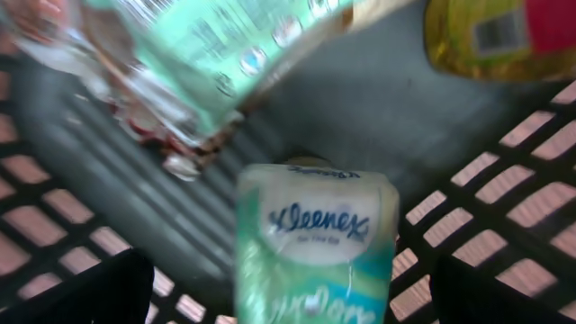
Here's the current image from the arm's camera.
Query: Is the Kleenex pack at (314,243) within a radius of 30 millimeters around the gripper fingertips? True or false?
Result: true
